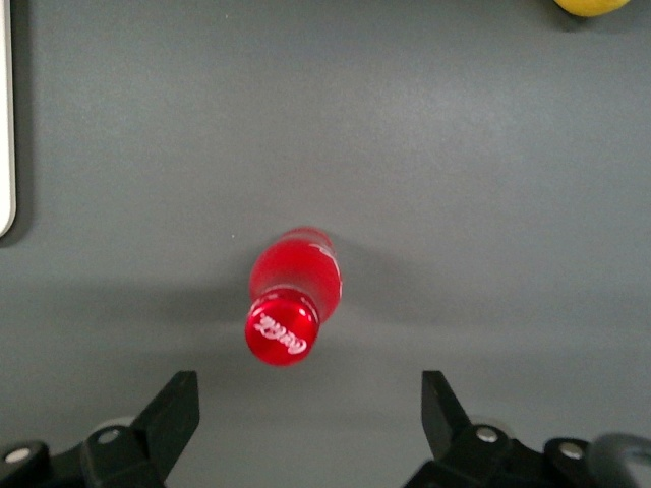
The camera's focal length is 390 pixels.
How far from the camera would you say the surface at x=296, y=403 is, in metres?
0.339 m.

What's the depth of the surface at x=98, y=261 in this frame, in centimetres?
32.1 cm.

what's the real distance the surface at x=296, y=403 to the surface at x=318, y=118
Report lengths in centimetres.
24.1 cm.

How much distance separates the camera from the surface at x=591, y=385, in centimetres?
34.6 cm.

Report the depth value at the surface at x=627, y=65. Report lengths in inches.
12.4 in.

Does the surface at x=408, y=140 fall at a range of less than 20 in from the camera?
Yes.

